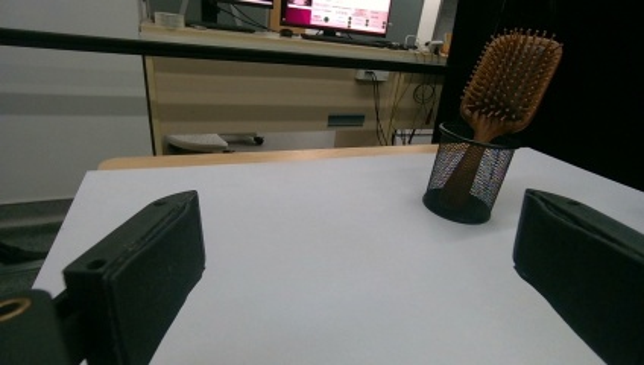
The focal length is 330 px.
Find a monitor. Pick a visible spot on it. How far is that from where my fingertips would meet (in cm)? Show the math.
Where the fingertips would meet: at (350, 204), depth ≈ 11.4 cm
Monitor: at (359, 17), depth ≈ 179.5 cm
Forward = object depth − fingertip depth = 179.5 − 11.4 = 168.1 cm
Right of the fingertips ≈ 19.0 cm
Down from the fingertips ≈ -90.9 cm
Straight-line distance = √(forward² + right² + down²) = √(168.1² + 19.0² + (-90.9)²) = 192.0 cm
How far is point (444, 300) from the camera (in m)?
0.27
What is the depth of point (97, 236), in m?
0.29
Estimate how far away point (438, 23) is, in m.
2.73
